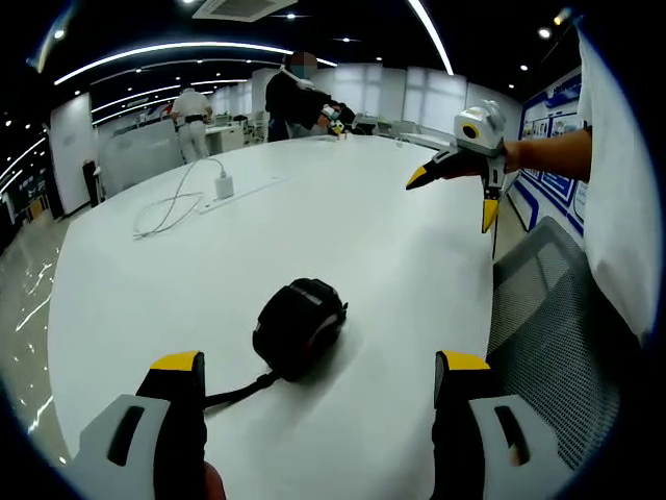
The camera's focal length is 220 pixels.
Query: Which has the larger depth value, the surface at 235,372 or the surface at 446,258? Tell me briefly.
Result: My answer is the surface at 446,258.
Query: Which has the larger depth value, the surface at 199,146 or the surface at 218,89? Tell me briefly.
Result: My answer is the surface at 218,89.
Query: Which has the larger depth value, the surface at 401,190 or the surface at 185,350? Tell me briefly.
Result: My answer is the surface at 401,190.
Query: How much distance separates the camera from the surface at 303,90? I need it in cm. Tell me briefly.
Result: 117.4 cm or so.
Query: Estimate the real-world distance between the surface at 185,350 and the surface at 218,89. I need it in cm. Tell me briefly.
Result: Straight line: 781.9 cm.
